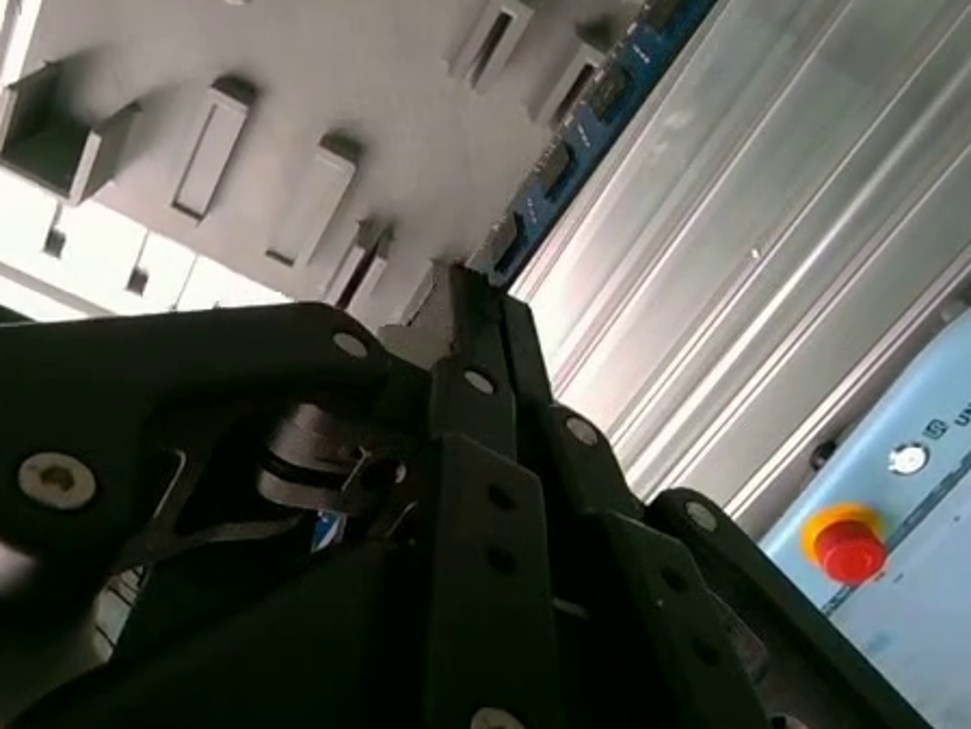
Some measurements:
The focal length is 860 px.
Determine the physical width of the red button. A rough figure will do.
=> Approximately 3 centimetres.
